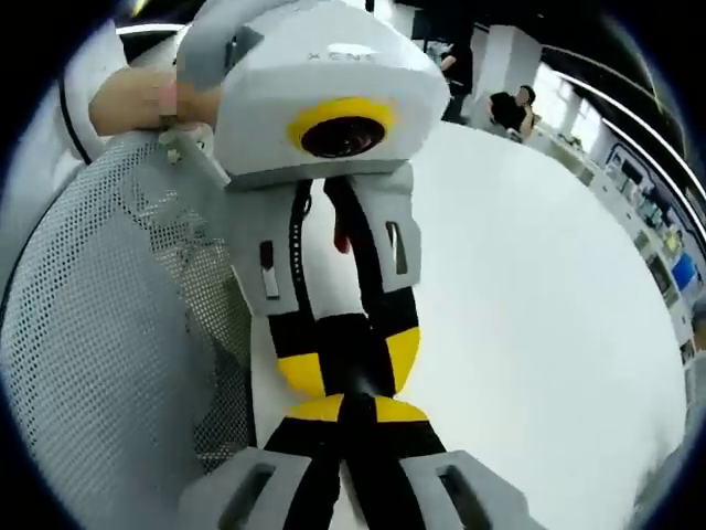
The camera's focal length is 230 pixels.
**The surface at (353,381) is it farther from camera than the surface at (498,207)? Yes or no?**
No

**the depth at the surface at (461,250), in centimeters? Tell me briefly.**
Depth: 22.6 cm.

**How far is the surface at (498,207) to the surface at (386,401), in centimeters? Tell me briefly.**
Straight line: 32.5 cm.

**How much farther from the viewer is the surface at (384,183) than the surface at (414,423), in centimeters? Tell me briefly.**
Depth difference is 3.0 cm.

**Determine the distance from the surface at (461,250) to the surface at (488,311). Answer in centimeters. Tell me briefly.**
approx 7.5 cm

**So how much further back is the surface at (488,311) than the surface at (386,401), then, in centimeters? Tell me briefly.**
About 8.9 cm.

